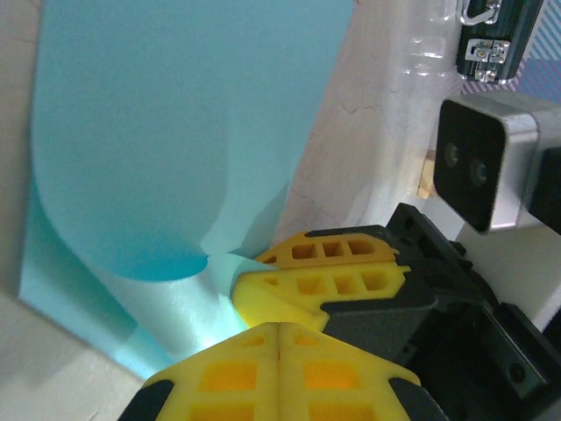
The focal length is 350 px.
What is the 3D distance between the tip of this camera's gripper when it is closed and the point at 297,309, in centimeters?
2.4

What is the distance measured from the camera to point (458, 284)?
125 millimetres

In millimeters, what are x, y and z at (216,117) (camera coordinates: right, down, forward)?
(-17, -28, 102)

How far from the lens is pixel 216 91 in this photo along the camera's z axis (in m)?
0.10

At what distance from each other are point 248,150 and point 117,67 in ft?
0.18

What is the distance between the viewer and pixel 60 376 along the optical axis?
8.4 centimetres

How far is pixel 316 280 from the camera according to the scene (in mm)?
129

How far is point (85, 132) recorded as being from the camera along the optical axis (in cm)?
7.0

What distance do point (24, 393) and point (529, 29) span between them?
497mm

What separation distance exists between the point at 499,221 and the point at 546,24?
62.6 centimetres

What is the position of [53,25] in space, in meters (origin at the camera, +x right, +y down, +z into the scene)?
(-0.039, -0.033, 0.060)

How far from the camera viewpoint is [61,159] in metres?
0.07

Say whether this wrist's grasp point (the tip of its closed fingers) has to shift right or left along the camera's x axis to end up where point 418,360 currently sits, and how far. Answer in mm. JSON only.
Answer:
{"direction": "right", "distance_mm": 55}

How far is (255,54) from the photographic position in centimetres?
10.7

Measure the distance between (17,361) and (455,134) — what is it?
0.15 meters

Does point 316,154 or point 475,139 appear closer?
point 475,139

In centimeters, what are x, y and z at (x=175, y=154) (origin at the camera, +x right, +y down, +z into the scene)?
(-2.7, -1.5, 9.3)

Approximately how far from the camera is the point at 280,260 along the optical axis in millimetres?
138

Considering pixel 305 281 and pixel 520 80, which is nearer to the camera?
pixel 305 281

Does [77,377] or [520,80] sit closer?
[77,377]

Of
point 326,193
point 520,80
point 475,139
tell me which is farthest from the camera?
point 520,80

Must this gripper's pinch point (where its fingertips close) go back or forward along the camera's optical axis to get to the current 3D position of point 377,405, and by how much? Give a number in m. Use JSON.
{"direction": "back", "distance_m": 0.036}

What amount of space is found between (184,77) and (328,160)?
108 millimetres

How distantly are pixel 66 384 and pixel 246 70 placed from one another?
0.10m

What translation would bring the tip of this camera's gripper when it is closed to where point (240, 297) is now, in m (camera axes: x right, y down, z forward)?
(-0.014, -0.002, 0.039)

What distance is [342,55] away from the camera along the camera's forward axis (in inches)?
6.22

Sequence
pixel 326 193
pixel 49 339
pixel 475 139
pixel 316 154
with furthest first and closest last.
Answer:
1. pixel 326 193
2. pixel 316 154
3. pixel 475 139
4. pixel 49 339
